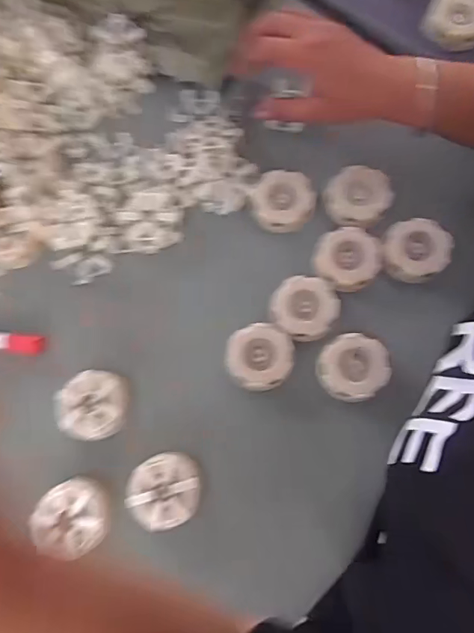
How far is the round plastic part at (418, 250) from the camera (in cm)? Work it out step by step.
Opposite edges: (381, 247), (453, 247)
True size ~ 7.2 cm
Size in the image = 453 - 381 = 72 px
Focal length ~ 460 px
Distance from the camera = focal length * true size / size in the image = 460 * 7.2 / 72 = 46.0 cm
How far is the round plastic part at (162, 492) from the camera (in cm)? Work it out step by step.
Opposite edges: (162, 452), (162, 531)
True size ~ 7.4 cm
Size in the image = 531 - 452 = 79 px
Distance from the camera = focal length * true size / size in the image = 460 * 7.4 / 79 = 43.1 cm
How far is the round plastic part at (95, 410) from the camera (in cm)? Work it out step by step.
Opposite edges: (53, 403), (128, 403)
True size ~ 7.3 cm
Size in the image = 128 - 53 = 75 px
Distance from the camera = focal length * true size / size in the image = 460 * 7.3 / 75 = 44.8 cm
